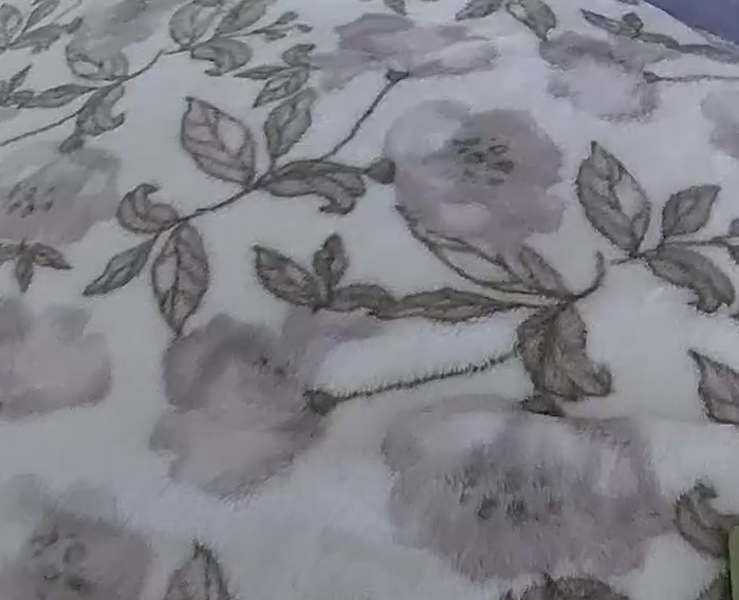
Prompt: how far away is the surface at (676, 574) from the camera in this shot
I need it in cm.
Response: 14.8 cm or so.

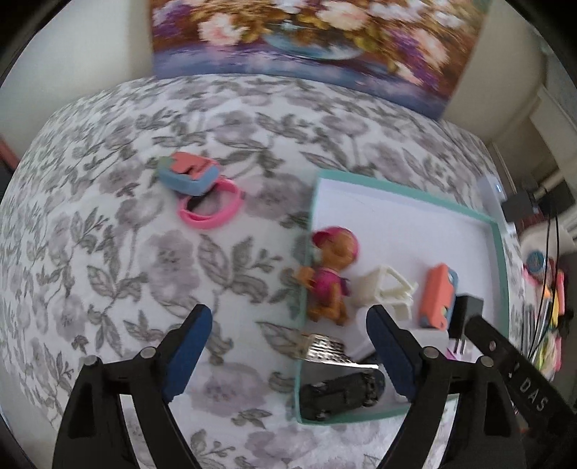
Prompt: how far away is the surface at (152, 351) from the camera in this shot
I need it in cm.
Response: 6.9 cm or so.

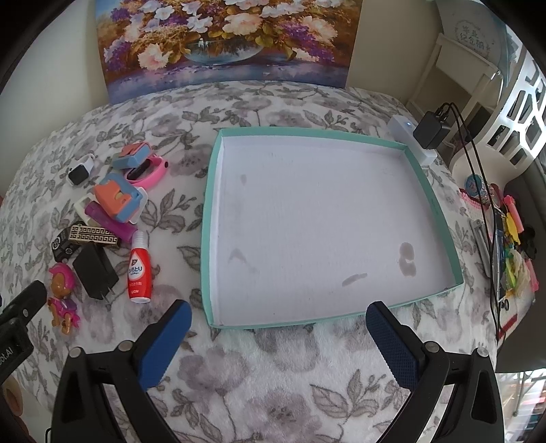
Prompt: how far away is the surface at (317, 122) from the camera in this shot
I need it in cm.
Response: 31.1 cm or so.

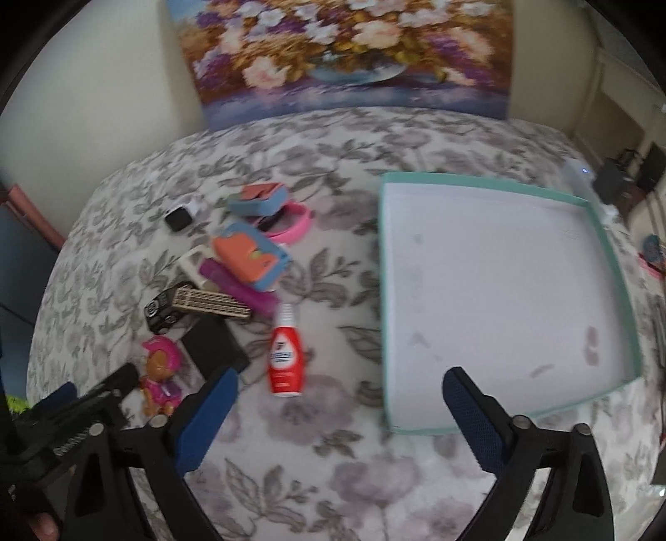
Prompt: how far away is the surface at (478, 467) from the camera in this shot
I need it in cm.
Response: 14.3 cm or so.

